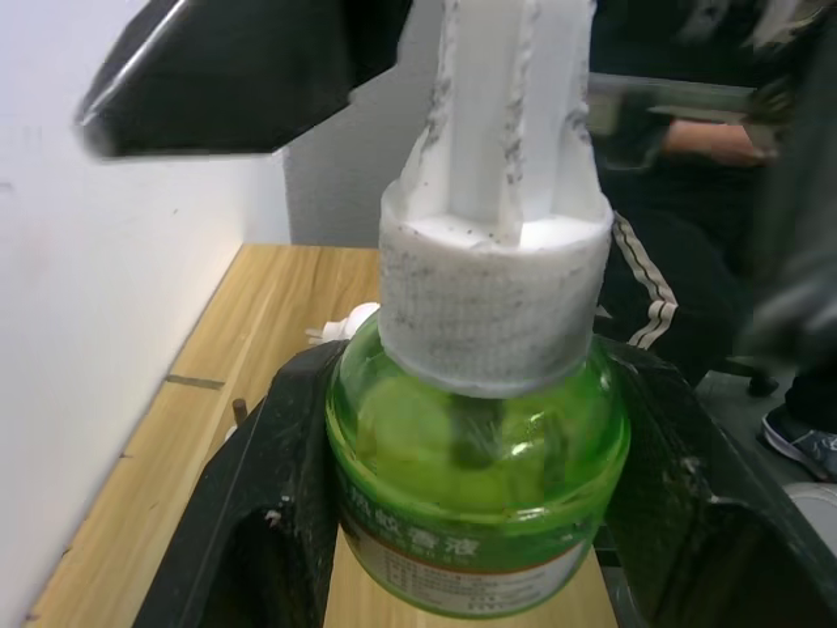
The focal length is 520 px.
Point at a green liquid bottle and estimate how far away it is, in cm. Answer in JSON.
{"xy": [475, 497], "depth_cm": 5.8}
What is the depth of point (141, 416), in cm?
36.7
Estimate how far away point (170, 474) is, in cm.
32.6
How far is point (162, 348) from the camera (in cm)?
39.8
